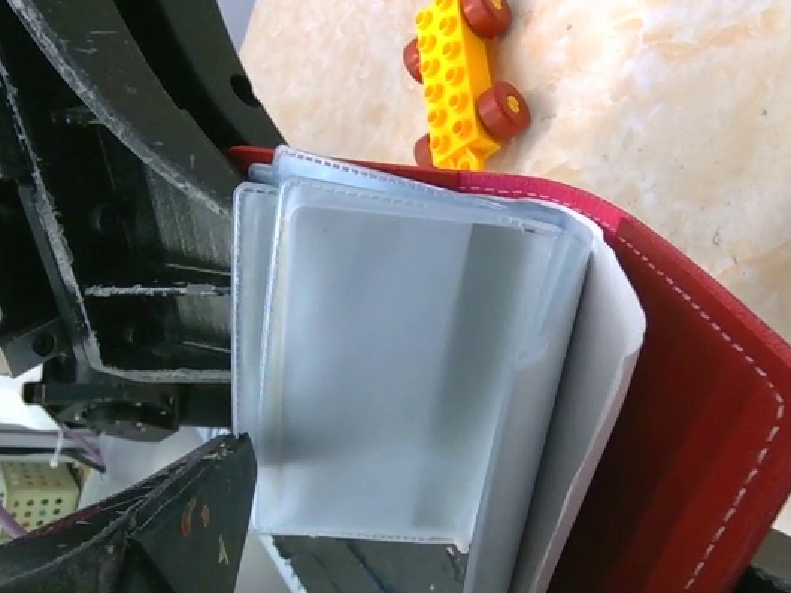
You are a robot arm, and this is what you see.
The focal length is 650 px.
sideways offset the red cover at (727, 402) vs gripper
From here, 37 mm to the right.

